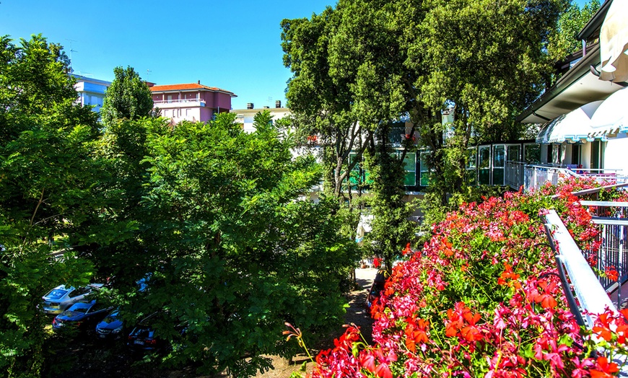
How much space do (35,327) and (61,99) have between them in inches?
279

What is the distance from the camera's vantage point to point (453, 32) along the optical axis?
52.6 ft

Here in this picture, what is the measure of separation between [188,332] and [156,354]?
2.17 meters

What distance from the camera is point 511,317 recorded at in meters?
2.52

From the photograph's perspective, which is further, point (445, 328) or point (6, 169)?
point (6, 169)

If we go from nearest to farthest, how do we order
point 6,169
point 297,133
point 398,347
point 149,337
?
point 398,347 → point 6,169 → point 149,337 → point 297,133

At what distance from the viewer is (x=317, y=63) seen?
21016 mm

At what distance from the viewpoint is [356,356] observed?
262cm

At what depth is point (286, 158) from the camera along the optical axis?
43.6ft

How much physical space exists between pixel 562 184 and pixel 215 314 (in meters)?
9.25

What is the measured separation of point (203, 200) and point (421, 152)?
19409 millimetres

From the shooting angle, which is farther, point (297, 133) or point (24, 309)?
point (297, 133)

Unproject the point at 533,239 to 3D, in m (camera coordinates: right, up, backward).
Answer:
(2.51, -0.57, -4.69)

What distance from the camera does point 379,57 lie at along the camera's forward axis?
19078 mm

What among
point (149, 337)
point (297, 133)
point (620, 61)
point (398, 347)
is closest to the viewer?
point (398, 347)

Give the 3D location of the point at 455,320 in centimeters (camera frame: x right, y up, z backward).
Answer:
(84, -78, -245)

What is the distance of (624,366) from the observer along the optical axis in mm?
2152

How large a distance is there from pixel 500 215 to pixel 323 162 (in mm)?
18816

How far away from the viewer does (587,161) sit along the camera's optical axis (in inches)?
645

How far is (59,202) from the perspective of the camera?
27.7ft

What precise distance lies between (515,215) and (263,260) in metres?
8.36

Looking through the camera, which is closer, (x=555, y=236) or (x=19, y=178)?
(x=555, y=236)

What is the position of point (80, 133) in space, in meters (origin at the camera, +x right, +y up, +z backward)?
(-5.30, 1.27, -9.33)
